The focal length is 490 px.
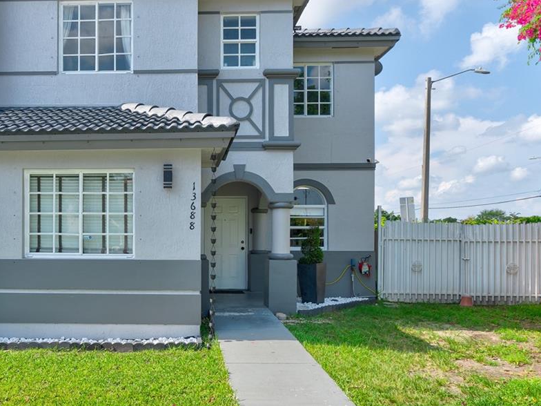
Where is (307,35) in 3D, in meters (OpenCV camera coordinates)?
(0.81, -4.34, 13.54)

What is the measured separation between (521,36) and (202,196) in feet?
27.0

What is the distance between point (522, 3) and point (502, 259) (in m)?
6.16

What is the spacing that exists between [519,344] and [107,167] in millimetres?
7579

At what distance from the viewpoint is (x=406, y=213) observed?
15.1m

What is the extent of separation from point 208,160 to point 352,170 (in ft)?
19.1

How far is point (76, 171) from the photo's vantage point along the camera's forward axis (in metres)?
7.71

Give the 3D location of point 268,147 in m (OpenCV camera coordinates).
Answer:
(-0.13, -1.19, 10.96)

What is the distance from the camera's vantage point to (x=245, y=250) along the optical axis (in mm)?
13029

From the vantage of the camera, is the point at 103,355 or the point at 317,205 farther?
the point at 317,205

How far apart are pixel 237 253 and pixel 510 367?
687cm

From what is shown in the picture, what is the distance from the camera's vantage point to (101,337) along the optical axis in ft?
24.9

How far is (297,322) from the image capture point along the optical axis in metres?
10.1

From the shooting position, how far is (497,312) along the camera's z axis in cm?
1265

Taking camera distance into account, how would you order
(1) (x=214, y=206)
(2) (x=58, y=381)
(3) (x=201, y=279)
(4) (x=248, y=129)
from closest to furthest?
(2) (x=58, y=381) < (3) (x=201, y=279) < (4) (x=248, y=129) < (1) (x=214, y=206)

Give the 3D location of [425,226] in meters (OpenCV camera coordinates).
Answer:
(3.97, 0.68, 14.31)

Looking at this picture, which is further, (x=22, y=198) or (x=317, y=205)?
(x=317, y=205)

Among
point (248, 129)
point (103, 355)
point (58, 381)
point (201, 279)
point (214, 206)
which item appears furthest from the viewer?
point (214, 206)

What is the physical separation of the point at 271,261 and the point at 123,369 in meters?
5.26

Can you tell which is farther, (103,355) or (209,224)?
(209,224)

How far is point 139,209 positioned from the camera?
7.87 meters

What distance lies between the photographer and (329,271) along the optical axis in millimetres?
13781

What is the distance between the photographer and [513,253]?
14.4 meters
